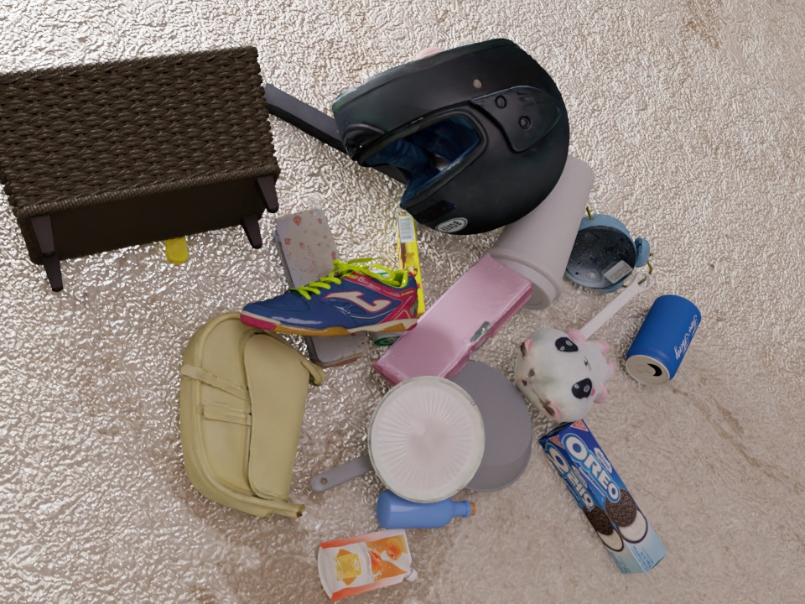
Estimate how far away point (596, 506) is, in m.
1.069
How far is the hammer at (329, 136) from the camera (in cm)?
115.8
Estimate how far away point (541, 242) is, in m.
1.094
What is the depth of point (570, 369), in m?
1.058
